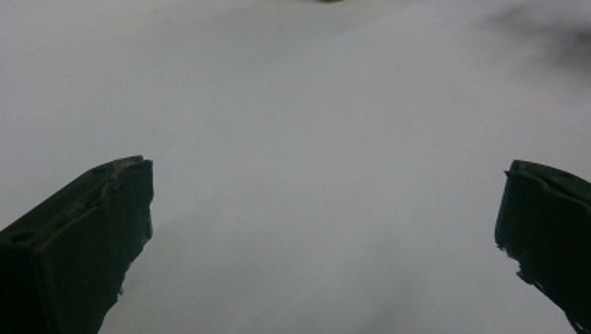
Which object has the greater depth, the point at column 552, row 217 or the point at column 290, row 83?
The point at column 290, row 83
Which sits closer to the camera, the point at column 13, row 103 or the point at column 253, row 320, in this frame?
The point at column 253, row 320
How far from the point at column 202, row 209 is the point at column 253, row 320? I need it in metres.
Approximately 0.056 m
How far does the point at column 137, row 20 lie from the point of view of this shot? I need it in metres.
Approximately 0.280 m
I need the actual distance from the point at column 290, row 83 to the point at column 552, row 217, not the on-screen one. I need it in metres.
Approximately 0.192 m
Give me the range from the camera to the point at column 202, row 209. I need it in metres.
Approximately 0.165 m
